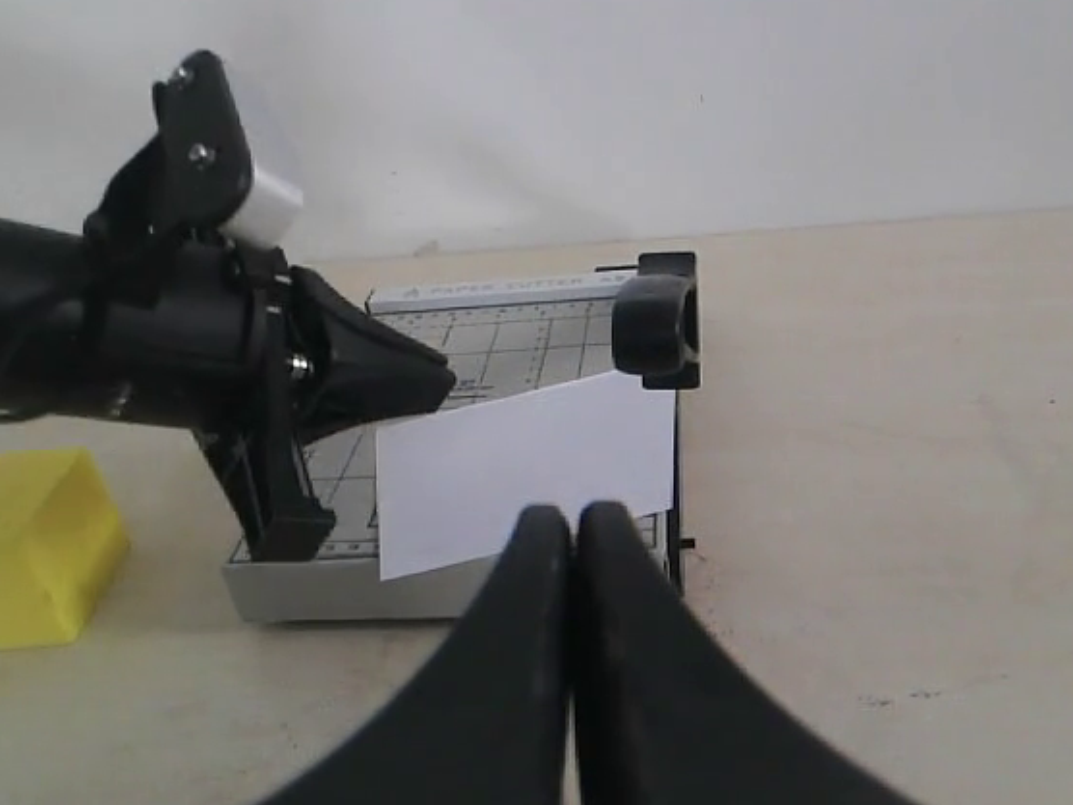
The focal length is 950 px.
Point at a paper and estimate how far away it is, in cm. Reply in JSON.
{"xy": [570, 444], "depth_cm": 42.3}
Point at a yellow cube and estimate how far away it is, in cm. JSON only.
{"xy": [47, 541], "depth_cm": 39.8}
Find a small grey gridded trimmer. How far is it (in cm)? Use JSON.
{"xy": [514, 336], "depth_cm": 51.8}
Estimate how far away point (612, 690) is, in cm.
7.7
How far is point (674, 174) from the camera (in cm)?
67.0
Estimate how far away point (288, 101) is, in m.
0.675
